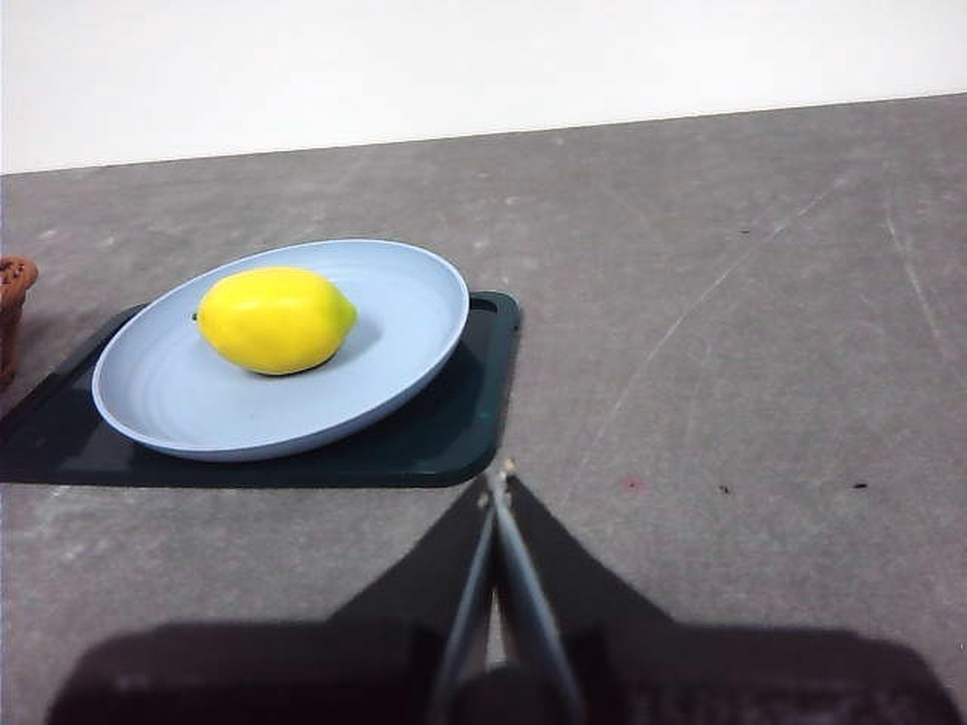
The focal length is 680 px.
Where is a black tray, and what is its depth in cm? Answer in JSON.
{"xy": [438, 441], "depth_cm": 31.3}
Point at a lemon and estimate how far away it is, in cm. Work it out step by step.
Pixel: (277, 320)
Endpoints: (197, 320), (355, 320)
Apparent size = 355 − 197 = 158 px
Real size ≈ 7.9 cm
Depth = focal length × real size ÷ apparent size = 680 × 7.9 ÷ 158 = 34.0 cm
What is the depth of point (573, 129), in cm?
70.8
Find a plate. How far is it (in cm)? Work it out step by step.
Pixel: (166, 391)
Endpoints: (93, 399), (467, 305)
Apparent size = √((467 − 93)² + (399 − 305)²) = 386 px
Real size ≈ 18.9 cm
Depth = focal length × real size ÷ apparent size = 680 × 18.9 ÷ 386 = 33.3 cm
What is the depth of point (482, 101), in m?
0.714
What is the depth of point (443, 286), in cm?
39.3
